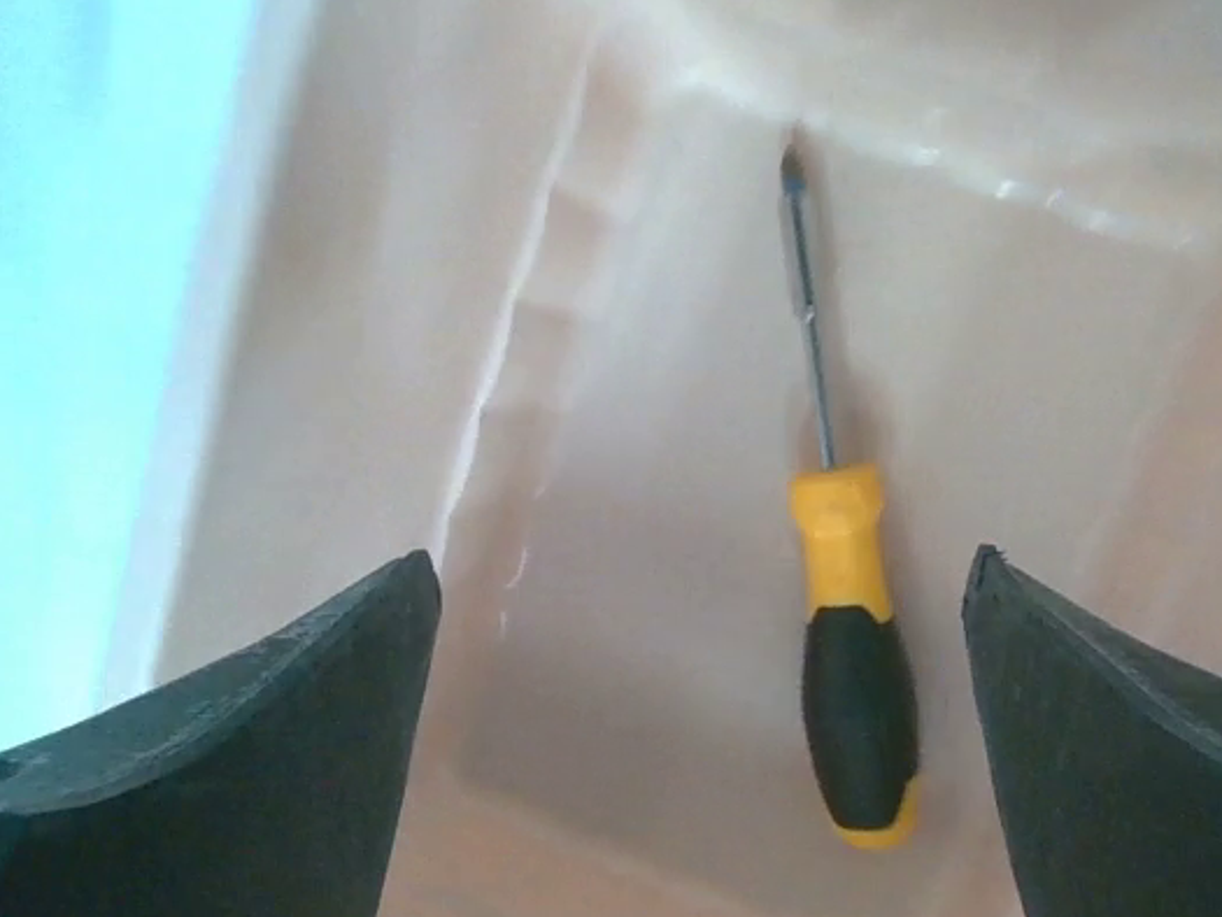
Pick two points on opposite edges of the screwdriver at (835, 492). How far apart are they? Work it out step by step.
Physical size: about 2.6 cm
Edge pixels: (790, 500), (880, 486)
Size in the image = sqrt((880 - 790)^2 + (500 - 486)^2) = 91 px
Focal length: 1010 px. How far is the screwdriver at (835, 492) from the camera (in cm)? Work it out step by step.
Depth = focal length * physical size / size in the image = 1010 * 2.6 / 91 = 28.9 cm
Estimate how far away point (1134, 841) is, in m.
0.092
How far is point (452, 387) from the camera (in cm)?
28.8
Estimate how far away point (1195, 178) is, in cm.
26.1
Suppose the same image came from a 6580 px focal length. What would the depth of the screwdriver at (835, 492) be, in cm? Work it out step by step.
Depth = focal length * physical size / size in the image = 6580 * 2.6 / 91 = 188.0 cm
